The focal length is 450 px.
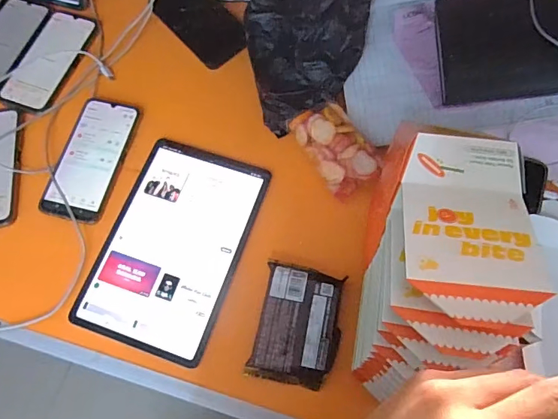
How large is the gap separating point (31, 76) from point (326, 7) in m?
0.424

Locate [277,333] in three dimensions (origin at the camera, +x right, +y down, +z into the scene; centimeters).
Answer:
(-0.2, 13.7, 49.8)

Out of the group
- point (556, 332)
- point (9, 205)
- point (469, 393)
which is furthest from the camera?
point (9, 205)

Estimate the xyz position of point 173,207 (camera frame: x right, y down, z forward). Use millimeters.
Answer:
(-132, -3, 565)

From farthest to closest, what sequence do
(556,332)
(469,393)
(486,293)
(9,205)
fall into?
1. (9,205)
2. (556,332)
3. (486,293)
4. (469,393)

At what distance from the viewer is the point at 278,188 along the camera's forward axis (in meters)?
0.562

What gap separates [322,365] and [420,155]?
248 millimetres

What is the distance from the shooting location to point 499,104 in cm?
54.3

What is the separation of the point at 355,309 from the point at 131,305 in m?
0.259

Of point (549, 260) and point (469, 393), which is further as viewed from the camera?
point (549, 260)

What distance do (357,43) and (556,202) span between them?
314 mm

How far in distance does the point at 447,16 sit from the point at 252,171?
0.318m

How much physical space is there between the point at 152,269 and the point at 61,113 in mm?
268

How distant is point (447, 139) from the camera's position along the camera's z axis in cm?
39.9

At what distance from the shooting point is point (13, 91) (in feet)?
2.040

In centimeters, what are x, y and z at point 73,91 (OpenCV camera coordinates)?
(-28.9, -16.7, 62.7)

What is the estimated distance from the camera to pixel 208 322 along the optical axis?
51.7 cm

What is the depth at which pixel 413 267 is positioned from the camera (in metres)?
0.343

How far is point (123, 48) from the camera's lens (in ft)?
2.113

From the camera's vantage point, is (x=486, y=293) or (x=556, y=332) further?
(x=556, y=332)

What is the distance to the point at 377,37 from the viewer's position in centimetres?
58.6

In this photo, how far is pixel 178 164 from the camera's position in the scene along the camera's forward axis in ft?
1.918

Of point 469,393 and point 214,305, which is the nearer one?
point 469,393
